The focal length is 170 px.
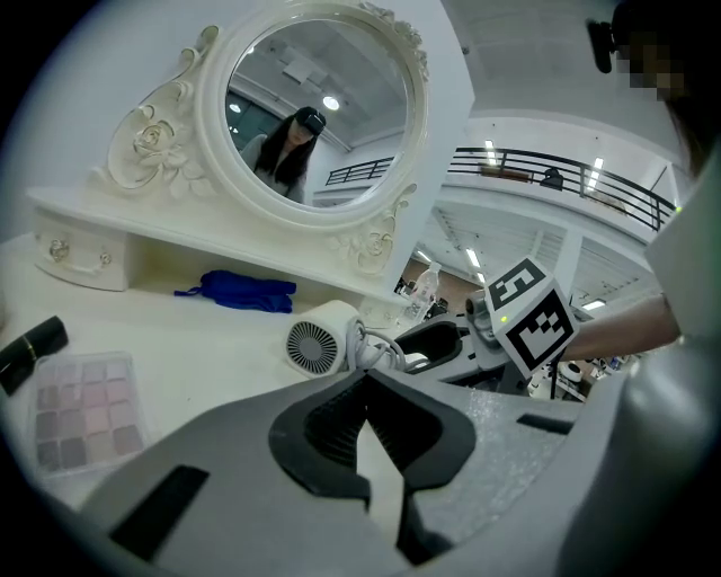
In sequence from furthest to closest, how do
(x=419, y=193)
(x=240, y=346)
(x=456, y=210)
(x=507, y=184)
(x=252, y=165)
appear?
1. (x=456, y=210)
2. (x=507, y=184)
3. (x=252, y=165)
4. (x=419, y=193)
5. (x=240, y=346)

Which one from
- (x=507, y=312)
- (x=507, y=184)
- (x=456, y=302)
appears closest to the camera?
(x=507, y=312)

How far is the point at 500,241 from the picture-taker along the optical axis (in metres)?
2.871

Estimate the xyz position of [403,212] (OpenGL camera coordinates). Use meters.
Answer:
(0.124, 0.226, -0.483)

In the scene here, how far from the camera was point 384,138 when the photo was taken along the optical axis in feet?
11.993

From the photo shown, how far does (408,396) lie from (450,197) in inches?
121.23

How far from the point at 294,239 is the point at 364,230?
0.177m

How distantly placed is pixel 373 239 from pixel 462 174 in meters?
3.142

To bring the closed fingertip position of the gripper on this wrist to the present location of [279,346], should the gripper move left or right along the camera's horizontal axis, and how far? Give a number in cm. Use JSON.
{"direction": "left", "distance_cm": 11.5}

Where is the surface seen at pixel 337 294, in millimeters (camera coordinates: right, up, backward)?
(-59, -18, -395)

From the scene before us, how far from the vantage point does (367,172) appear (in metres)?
3.914

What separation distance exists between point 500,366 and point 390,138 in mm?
5196

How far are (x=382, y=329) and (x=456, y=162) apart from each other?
3.652 meters

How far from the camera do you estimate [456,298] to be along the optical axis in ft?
17.207

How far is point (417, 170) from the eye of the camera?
443 millimetres

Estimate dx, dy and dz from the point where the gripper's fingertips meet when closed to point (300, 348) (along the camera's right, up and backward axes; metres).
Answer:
(-0.073, -0.012, -0.057)

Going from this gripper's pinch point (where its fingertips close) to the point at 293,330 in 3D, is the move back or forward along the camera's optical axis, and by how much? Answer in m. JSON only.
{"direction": "forward", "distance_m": 0.057}

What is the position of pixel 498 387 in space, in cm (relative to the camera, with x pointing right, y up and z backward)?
(12.8, -9.4, -12.2)

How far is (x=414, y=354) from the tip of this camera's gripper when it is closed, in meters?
0.147

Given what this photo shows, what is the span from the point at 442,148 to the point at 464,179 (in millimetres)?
2383

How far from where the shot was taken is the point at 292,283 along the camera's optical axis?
1.068 ft

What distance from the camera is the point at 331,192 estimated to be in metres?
4.857

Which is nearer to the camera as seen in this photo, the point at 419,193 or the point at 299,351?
the point at 299,351

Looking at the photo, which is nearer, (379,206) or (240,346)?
(240,346)

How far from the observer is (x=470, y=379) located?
132 mm

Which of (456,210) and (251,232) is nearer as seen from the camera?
(251,232)

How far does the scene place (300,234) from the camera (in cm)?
32.6
